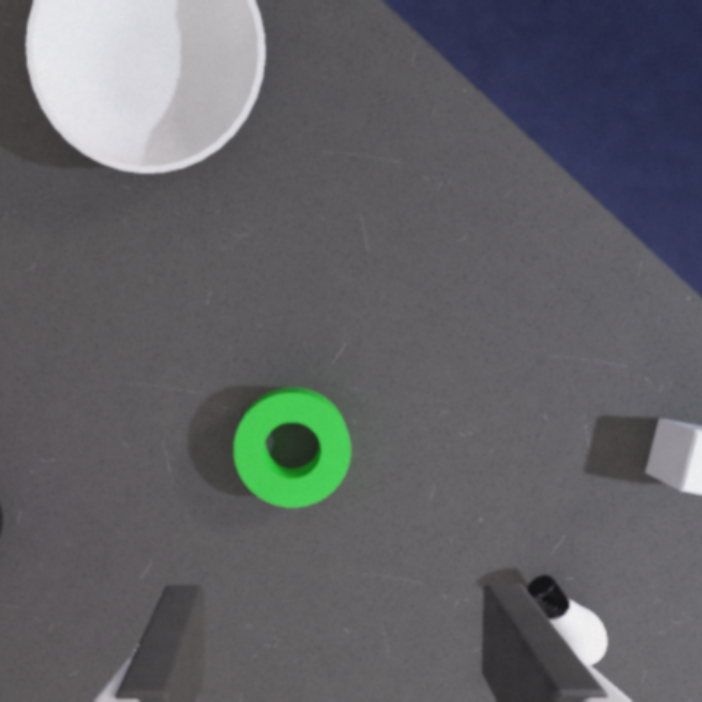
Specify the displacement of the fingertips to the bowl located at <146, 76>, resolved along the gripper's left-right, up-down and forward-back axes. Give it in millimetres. The three-part move needed to put the fingertips on the bowl located at <146, 76> is 91 mm to the left, 193 mm up and 199 mm forward.
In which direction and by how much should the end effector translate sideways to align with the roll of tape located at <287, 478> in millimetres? The side offset from the fingertips to the roll of tape located at <287, 478> works out to 15 mm to the left.
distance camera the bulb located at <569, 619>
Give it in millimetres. The range from the camera to the bulb located at <569, 619> is 316 mm.
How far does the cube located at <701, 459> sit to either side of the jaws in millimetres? The lateral offset of the cube located at <701, 459> from the gripper fingertips is 199 mm to the right.
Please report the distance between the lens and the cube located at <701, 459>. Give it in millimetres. From the viewpoint of this photo, the cube located at <701, 459> is 300 mm away.
